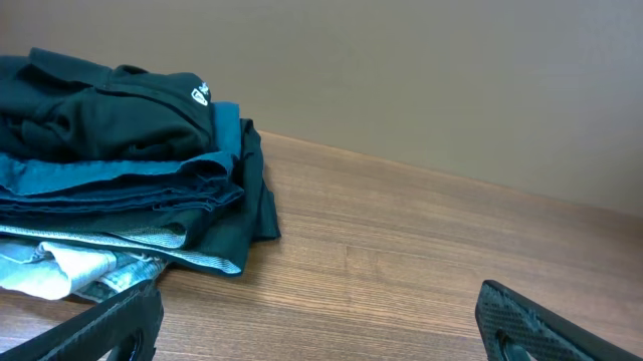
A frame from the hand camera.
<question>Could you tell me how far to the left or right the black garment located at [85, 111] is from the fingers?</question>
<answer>19.4 centimetres to the left</answer>
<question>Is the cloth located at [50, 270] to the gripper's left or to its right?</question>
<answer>left</answer>
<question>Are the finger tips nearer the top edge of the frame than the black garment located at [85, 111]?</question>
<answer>no</answer>
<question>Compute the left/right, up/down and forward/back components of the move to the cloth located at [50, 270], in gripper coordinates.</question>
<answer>19.9 centimetres to the left / 9.1 centimetres down / 11.2 centimetres forward</answer>
